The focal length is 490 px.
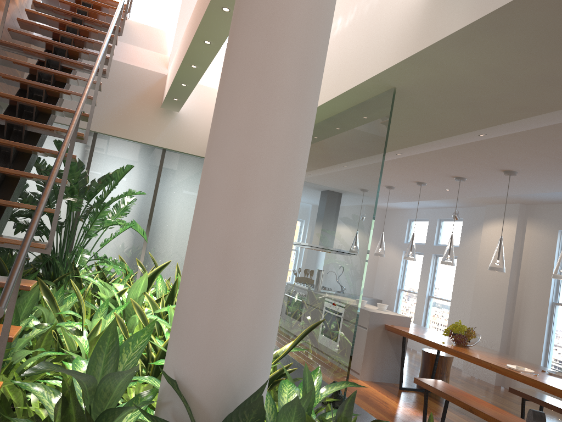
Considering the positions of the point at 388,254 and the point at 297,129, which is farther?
the point at 388,254

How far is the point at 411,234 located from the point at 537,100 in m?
7.99

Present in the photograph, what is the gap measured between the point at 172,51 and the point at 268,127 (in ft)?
15.2

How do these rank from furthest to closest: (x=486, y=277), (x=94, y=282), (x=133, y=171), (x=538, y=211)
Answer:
(x=486, y=277) → (x=538, y=211) → (x=133, y=171) → (x=94, y=282)

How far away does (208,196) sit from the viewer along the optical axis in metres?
1.44

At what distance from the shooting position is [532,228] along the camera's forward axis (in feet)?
23.5

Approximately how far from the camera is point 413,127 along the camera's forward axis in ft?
10.1

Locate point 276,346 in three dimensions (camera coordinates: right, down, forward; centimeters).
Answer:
(-3, 91, 327)

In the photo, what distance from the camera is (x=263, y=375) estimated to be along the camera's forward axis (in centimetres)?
144

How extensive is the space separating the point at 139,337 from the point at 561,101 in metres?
2.12

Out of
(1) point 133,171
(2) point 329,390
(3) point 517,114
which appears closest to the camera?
(2) point 329,390

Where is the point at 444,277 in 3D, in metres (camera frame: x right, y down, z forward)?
(3.01, 1.22, 8.93)

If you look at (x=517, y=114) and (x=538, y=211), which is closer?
(x=517, y=114)

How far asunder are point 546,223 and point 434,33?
599cm

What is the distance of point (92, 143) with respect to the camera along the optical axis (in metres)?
5.33

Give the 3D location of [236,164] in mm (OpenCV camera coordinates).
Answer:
(-130, -135, 1414)

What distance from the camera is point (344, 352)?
2.41 meters

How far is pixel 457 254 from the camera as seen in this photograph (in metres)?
8.56

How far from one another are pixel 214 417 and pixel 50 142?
4658 millimetres

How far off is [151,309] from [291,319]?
944 millimetres

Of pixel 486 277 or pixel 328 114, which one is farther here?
pixel 486 277

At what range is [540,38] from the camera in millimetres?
1766

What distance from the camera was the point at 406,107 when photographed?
274 centimetres
